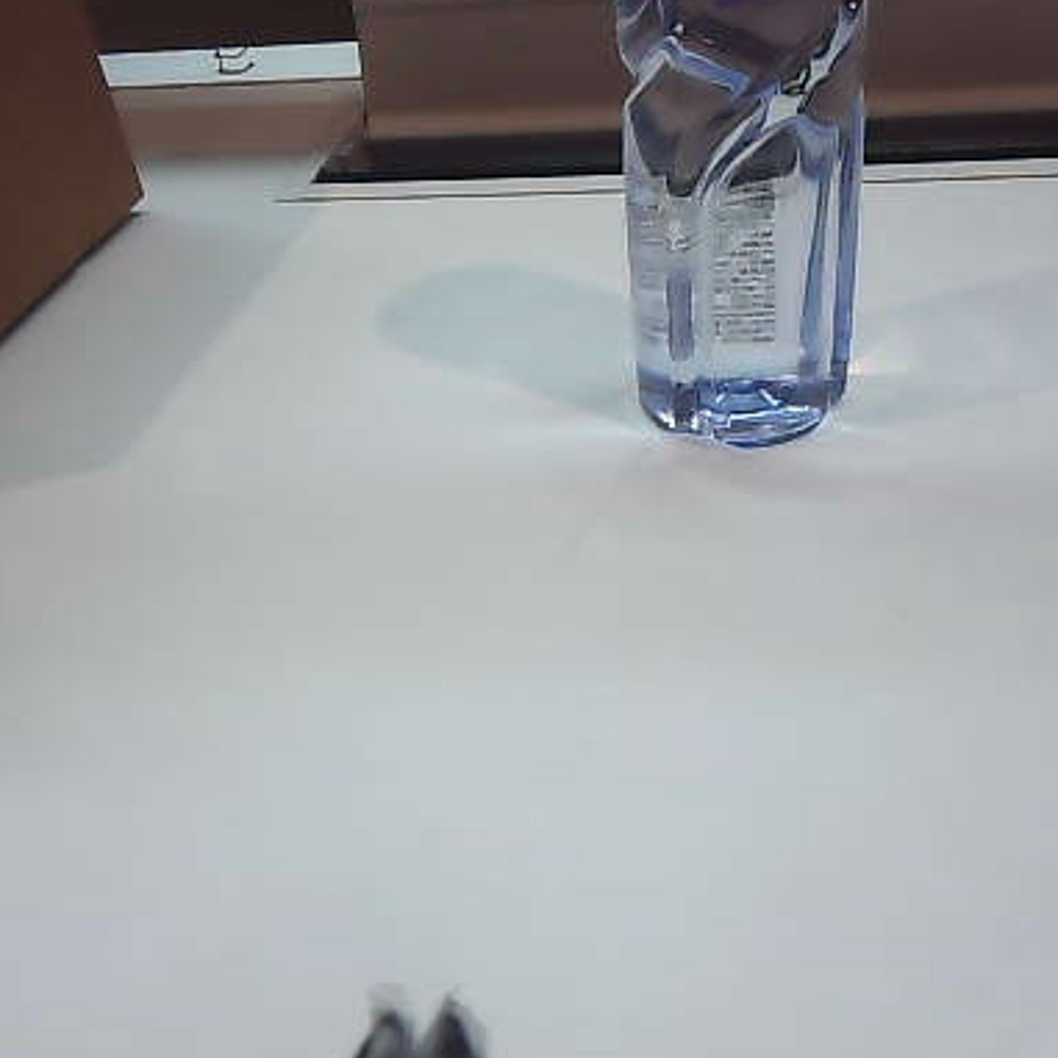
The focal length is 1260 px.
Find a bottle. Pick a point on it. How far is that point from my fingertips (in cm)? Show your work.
Where the fingertips would meet: pixel (428, 1026), depth ≈ 9.6 cm
Bottle: pixel (742, 151), depth ≈ 31.2 cm
Ahead = object depth − fingertip depth = 31.2 − 9.6 = 21.6 cm
Right of the fingertips ≈ 5.7 cm
Down from the fingertips ≈ -13.2 cm
Total distance = √(ahead² + right² + down²) = √(21.6² + 5.7² + (-13.2)²) = 25.9 cm
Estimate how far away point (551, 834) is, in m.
0.255
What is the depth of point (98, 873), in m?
0.258
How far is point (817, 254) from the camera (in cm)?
33.3
